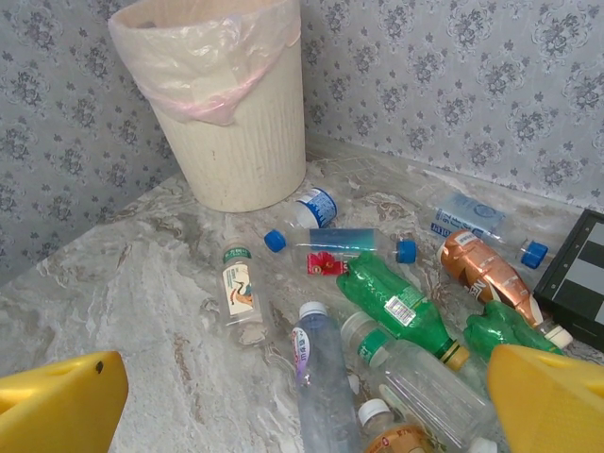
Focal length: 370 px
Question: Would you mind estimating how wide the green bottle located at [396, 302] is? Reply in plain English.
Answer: The breadth of the green bottle located at [396, 302] is about 5.5 centimetres.

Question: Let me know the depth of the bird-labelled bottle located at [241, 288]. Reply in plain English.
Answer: Seen from the camera, the bird-labelled bottle located at [241, 288] lies at a depth of 43.4 centimetres.

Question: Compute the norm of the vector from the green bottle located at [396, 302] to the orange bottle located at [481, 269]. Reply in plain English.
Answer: The distance of the green bottle located at [396, 302] from the orange bottle located at [481, 269] is about 11.3 centimetres.

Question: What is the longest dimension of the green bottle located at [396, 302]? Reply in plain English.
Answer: At its longest, the green bottle located at [396, 302] measures roughly 15.8 centimetres.

